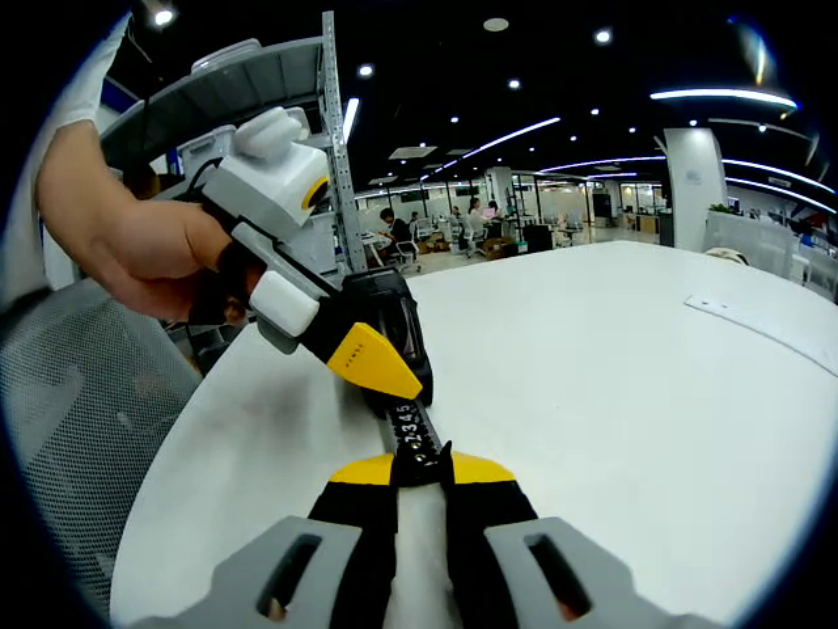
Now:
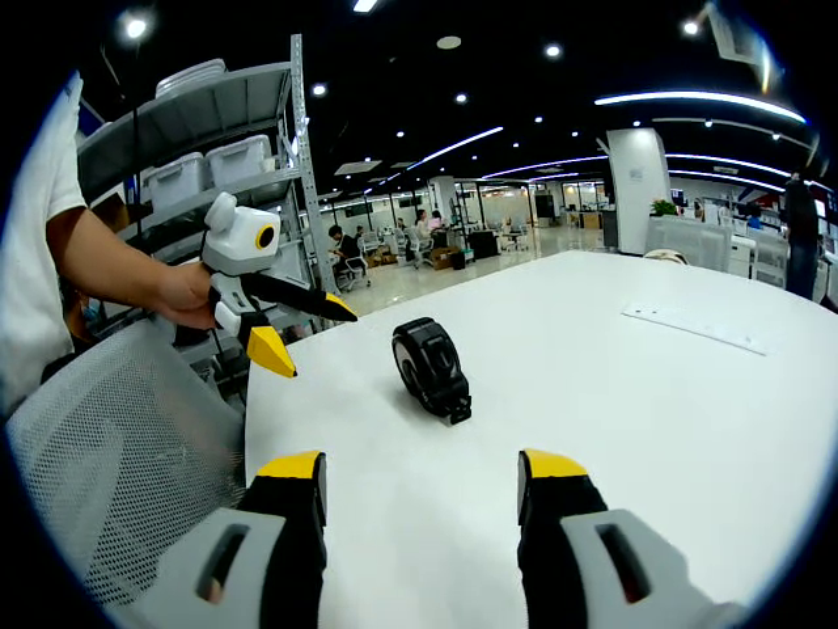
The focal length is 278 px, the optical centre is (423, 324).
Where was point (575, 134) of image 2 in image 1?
[632, 130]
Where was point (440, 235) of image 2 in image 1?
[495, 225]
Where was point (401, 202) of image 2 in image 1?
[458, 191]
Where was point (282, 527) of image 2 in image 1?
on the gripper
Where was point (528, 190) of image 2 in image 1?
[586, 188]
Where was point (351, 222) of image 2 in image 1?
[406, 207]
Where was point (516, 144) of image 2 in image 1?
[573, 138]
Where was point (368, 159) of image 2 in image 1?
[423, 144]
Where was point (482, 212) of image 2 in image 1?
[539, 207]
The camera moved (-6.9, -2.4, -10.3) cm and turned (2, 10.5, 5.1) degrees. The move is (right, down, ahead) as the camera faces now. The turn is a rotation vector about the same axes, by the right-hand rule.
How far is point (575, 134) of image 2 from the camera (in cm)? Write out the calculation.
In image 1: (632, 130)
Lens distortion: too large to triangulate
Estimated depth ≈ 399.3 cm
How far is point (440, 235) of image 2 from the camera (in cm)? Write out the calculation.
In image 1: (495, 225)
Lens distortion: small
With the camera's turn undone = (495, 225) rotated by (-2, -10.5, -5.1) degrees = (434, 235)
Parallax in x = 434 - 440 = -6 px, too small to triangulate
Estimated depth ≈ 509.0 cm
